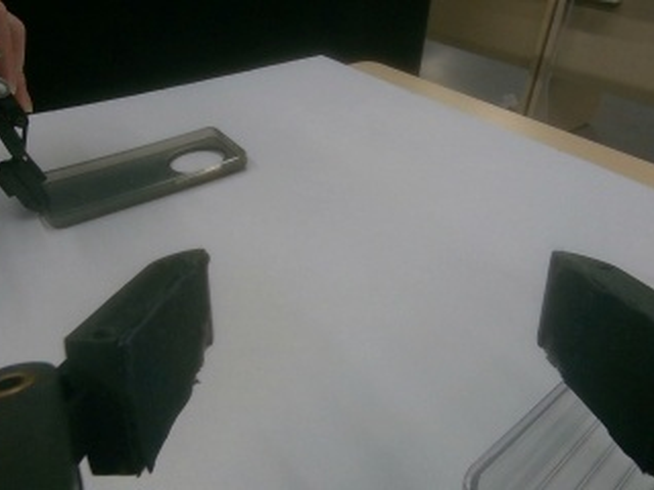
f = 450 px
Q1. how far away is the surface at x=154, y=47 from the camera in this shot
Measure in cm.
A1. 108.7cm

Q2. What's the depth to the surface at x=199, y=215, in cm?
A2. 34.7cm

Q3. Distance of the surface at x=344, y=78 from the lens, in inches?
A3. 23.0in

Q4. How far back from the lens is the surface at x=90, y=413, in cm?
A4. 6.5cm

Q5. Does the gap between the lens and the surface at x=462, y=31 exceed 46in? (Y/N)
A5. Y

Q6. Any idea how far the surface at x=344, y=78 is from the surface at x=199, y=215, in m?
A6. 0.331m

